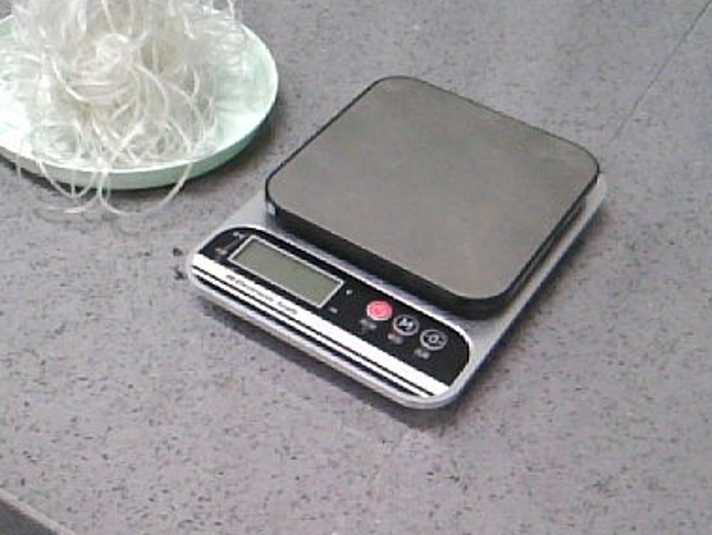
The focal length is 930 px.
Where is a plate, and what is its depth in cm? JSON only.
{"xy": [245, 100], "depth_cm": 54.9}
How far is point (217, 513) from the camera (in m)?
0.383
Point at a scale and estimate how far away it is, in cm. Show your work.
Position in the image: (392, 249)
Opposite edges: (298, 151), (519, 315)
Size in pixels = √((519 − 298)² + (315 − 151)²) = 275 px
True size ≈ 14.2 cm
Distance = focal length × true size / size in pixels = 930 × 14.2 / 275 = 48.0 cm
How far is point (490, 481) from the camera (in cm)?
40.1
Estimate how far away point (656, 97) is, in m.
0.600
